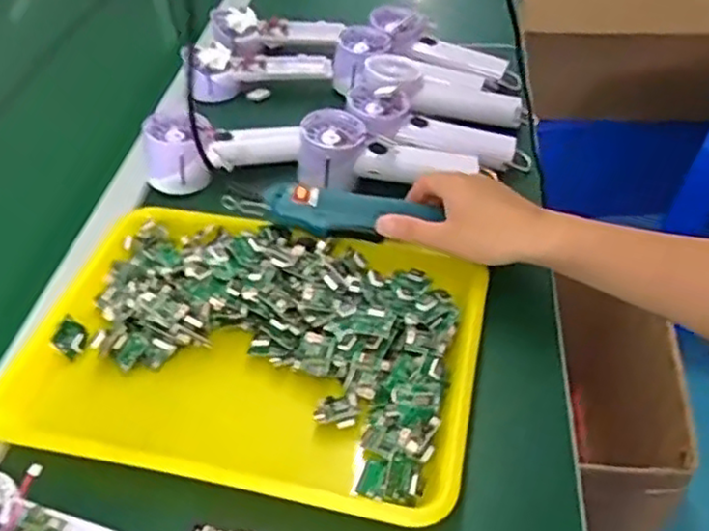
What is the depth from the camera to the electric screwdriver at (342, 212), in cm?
58.0
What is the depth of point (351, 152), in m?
0.652
